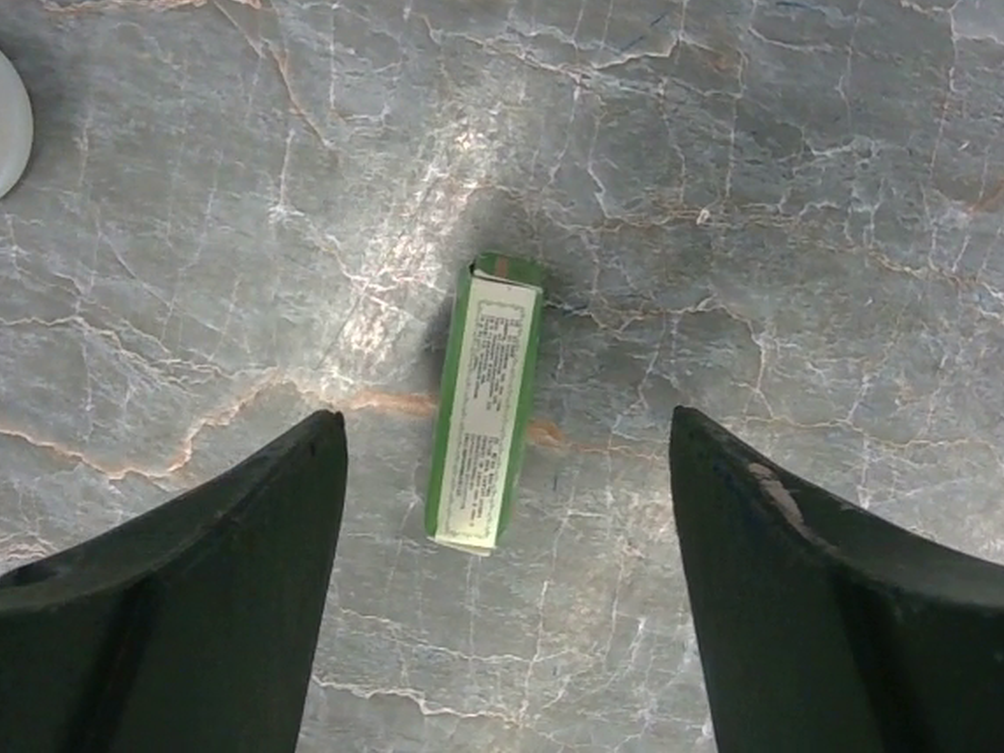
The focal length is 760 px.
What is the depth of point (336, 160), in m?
0.178
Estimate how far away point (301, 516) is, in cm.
11.8
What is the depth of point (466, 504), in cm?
15.6
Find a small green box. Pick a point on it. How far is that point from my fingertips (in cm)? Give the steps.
Where the fingertips would meet: at (504, 429), depth ~ 14.9 cm
Small green box: at (499, 292), depth ~ 14.6 cm
Ahead = object depth - fingertip depth = 14.6 - 14.9 = -0.3 cm
Right of the fingertips ~ -0.1 cm
Down from the fingertips ~ -2.7 cm
Straight-line distance = sqrt(ahead**2 + right**2 + down**2) = sqrt((-0.3)**2 + (-0.1)**2 + (-2.7)**2) = 2.7 cm
